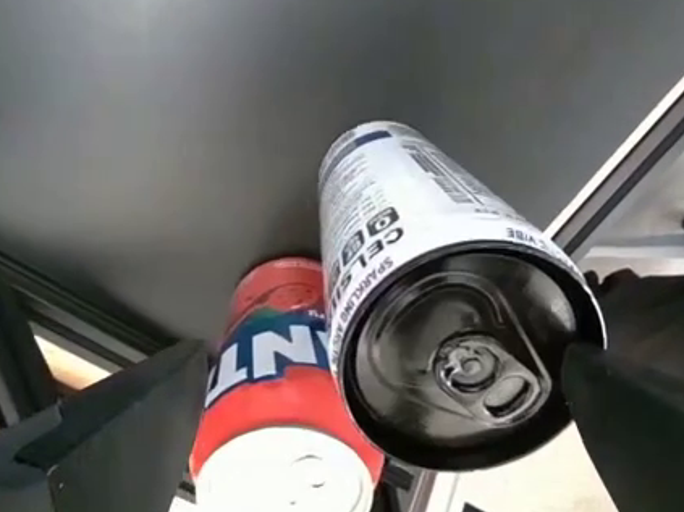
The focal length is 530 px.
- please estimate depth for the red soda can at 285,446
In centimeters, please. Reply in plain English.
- The red soda can at 285,446 is at a depth of 15.4 cm.
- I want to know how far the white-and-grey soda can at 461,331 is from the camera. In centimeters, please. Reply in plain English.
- From the look of it, the white-and-grey soda can at 461,331 is 10.8 cm from the camera.
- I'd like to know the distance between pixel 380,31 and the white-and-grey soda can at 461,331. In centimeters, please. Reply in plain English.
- The actual distance between pixel 380,31 and the white-and-grey soda can at 461,331 is close to 16.2 cm.
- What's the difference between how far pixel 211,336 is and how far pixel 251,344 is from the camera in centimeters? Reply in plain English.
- Depth-wise, pixel 211,336 exceeds pixel 251,344 by 9.7 cm.
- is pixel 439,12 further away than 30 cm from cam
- No
